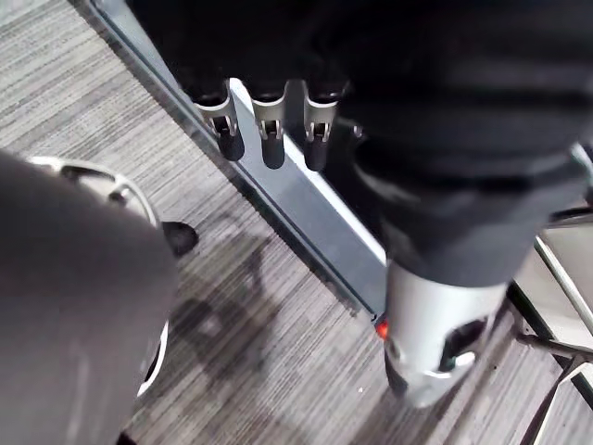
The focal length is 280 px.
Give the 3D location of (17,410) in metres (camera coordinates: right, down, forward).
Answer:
(-0.077, 0.047, 0.072)

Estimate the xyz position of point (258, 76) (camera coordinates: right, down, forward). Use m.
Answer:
(-0.013, -0.043, 0.078)

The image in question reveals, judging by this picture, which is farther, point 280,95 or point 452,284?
point 280,95

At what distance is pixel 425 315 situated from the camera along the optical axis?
90mm

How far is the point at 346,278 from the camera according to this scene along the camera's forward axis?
0.51m

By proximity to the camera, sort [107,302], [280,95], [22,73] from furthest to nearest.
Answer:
[22,73] → [280,95] → [107,302]

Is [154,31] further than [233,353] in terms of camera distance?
No

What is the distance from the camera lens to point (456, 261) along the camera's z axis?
0.242 ft

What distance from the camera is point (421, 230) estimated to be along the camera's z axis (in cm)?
7.1

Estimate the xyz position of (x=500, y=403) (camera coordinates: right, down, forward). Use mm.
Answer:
(489, 434, 710)

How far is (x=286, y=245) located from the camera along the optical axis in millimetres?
595

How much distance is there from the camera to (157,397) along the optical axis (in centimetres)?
50.3

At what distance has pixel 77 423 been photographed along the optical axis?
0.10m

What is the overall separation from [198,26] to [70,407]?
0.12 m

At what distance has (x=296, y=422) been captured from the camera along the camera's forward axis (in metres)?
0.57

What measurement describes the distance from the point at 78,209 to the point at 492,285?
0.14 m

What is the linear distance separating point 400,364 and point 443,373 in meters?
0.01

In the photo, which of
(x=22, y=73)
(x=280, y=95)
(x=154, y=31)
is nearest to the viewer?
(x=154, y=31)

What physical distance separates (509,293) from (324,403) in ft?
1.82

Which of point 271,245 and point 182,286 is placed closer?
point 182,286

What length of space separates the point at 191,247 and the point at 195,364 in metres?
0.22

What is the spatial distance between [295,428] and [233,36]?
0.67 m

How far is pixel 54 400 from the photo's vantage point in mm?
85
